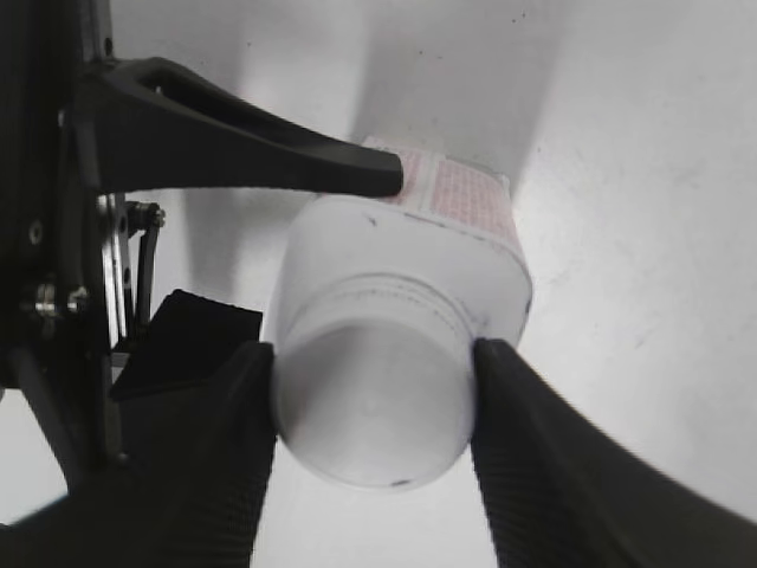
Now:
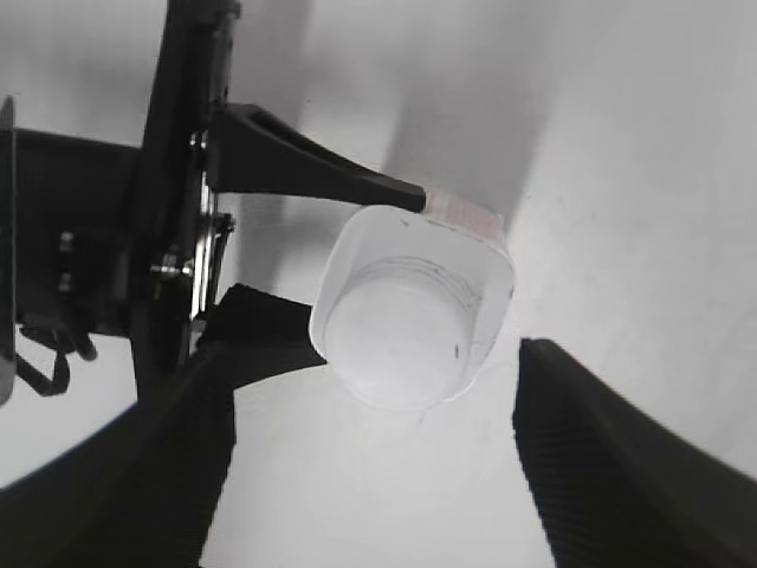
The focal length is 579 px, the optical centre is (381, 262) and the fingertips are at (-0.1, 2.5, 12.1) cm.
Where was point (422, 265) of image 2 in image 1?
[401, 284]
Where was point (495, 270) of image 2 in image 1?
[503, 279]
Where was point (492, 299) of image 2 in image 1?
[502, 322]
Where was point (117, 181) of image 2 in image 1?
out of view
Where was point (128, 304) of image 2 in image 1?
[3, 357]
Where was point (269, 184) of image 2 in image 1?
[179, 177]
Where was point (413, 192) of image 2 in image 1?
[385, 167]
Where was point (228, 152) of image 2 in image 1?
[109, 140]
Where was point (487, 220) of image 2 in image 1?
[489, 195]
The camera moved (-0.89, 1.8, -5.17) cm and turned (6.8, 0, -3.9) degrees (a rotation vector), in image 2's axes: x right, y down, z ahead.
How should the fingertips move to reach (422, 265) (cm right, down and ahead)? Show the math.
Same point in image 1: (401, 284)
Lens distortion: small
Corrected for the turn = (401, 284) rotated by (-6.8, 0, 3.9) degrees = (397, 355)
Parallax in y = 355 − 265 = 90 px
Pixels from centre = 355 − 262 = 93 px
Depth = (focal length × move down − pixels from centre × move ahead) ÷ parallax = (579 × 1.8 − 93 × (-5.17)) ÷ 90 = (1042.2 − (-480.81)) ÷ 90 = 1523.01 ÷ 90 = 16.9 cm
Right of the camera = (x − centre x) × depth ÷ focal length = (422 − 381) × 16.9 ÷ 579 = 1.2 cm
Down from the camera = (y − centre y) × depth ÷ focal length = (265 − 262) × 16.9 ÷ 579 = 0.1 cm
From the fingertips = (right, down, depth) − fingertips = (1.2, 0.1, 16.9) − (-0.1, 2.5, 12.1) = (1.3, -2.4, 4.8) cm
Would the fingertips close on that exact spot? no
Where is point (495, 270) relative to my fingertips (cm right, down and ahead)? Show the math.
Same point in image 1: (503, 279)
Lens distortion: small
Corrected for the turn = (503, 279) rotated by (-6.8, 0, 3.9) degrees = (501, 357)
Parallax in y = 357 − 270 = 87 px
Pixels from centre = 357 − 262 = 95 px
Depth = (focal length × move down − pixels from centre × move ahead) ÷ parallax = (579 × 1.8 − 95 × (-5.17)) ÷ 87 = (1042.2 − (-491.15)) ÷ 87 = 1533.35 ÷ 87 = 17.6 cm
Right of the camera = (x − centre x) × depth ÷ focal length = (495 − 381) × 17.6 ÷ 579 = 3.5 cm
Down from the camera = (y − centre y) × depth ÷ focal length = (270 − 262) × 17.6 ÷ 579 = 0.2 cm
From the fingertips = (right, down, depth) − fingertips = (3.5, 0.2, 17.6) − (-0.1, 2.5, 12.1) = (3.6, -2.3, 5.5) cm
Would the fingertips close on that exact spot? no
